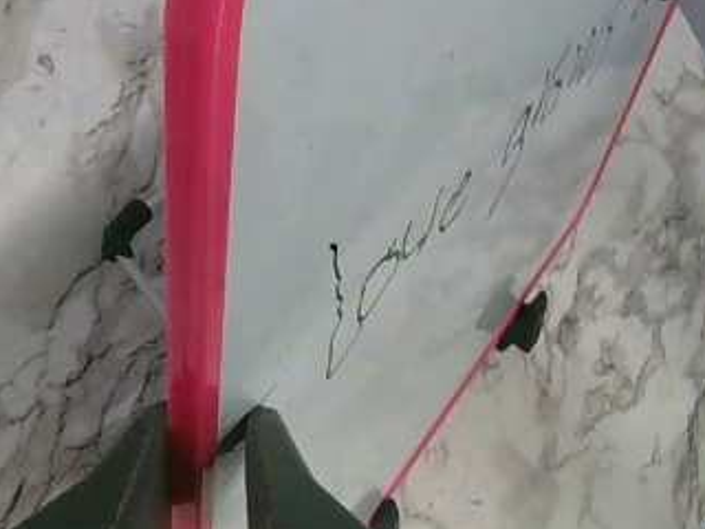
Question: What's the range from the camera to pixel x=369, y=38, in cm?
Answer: about 11.7 cm

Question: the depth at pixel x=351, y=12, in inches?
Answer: about 4.3 in

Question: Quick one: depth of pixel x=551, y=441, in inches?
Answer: about 18.0 in

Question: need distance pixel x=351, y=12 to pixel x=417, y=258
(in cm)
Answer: about 10.0 cm

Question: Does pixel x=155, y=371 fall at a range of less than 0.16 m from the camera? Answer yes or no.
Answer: no

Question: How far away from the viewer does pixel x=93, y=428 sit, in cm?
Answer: about 30.1 cm

